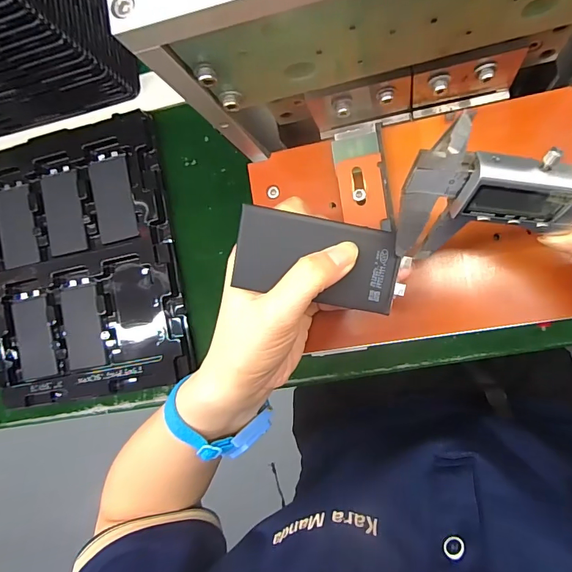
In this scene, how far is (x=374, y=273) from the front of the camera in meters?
0.213

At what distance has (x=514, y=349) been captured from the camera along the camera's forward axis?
1.099 ft

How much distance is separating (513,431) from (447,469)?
16.0 cm

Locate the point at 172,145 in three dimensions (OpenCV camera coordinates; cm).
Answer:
(-10.9, -14.1, 42.9)

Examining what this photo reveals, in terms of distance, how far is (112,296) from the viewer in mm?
442

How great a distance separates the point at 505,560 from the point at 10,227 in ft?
1.739

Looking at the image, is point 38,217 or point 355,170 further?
point 38,217

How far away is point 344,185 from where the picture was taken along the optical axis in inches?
10.16

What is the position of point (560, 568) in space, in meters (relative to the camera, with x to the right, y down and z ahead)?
(0.143, 0.147, 0.192)

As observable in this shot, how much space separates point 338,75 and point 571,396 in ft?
1.611

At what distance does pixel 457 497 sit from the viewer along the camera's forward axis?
0.773 feet

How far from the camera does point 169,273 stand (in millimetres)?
417

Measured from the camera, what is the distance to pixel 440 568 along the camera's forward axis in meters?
0.209

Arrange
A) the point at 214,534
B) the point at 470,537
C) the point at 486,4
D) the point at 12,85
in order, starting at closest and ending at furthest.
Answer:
the point at 486,4 < the point at 470,537 < the point at 214,534 < the point at 12,85

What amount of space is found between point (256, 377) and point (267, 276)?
0.055 meters

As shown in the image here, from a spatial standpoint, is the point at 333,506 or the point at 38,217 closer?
the point at 333,506

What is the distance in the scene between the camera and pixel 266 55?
187 millimetres

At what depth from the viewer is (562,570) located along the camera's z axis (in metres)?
0.190

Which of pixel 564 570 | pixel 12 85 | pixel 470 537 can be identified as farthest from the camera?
pixel 12 85

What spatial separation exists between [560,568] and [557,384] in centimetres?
32.9

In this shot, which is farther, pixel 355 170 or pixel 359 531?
pixel 355 170

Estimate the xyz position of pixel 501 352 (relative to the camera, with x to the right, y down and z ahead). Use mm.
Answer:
(193, 60, 339)

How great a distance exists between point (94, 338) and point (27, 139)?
219mm
